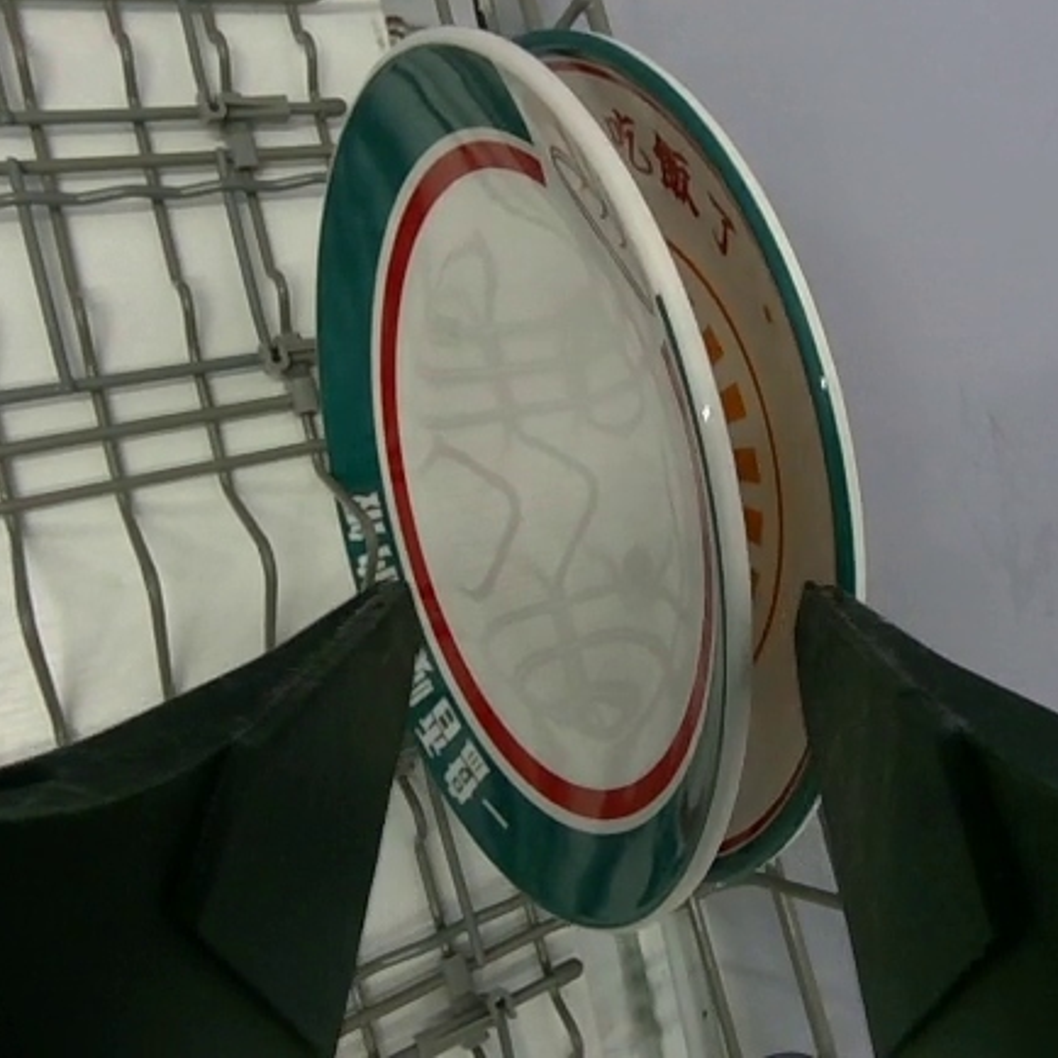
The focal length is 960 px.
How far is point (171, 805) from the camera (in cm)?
7.0
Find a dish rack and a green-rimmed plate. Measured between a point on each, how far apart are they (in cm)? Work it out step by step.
Dish rack: at (1, 479), depth ≈ 26.6 cm
Green-rimmed plate: at (781, 393), depth ≈ 15.9 cm
Gap in the image plane ≈ 19.8 cm
Depth gap = 26.6 - 15.9 = 10.7 cm
Straight-line distance = √(gap in the image plane² + depth gap²) = √(19.8² + 10.7²) = 22.5 cm
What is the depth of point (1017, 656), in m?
0.24
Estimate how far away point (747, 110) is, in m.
0.29
